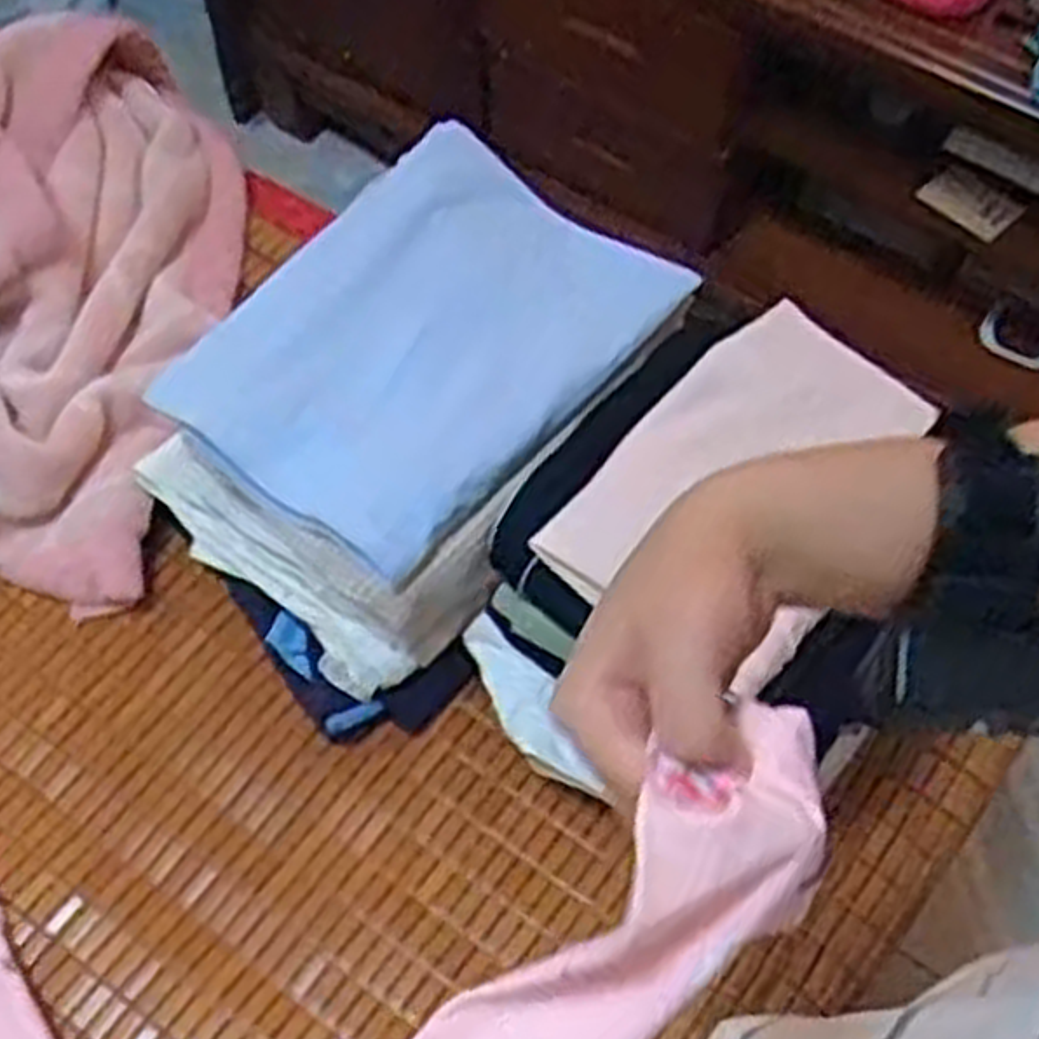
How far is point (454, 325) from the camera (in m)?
0.923
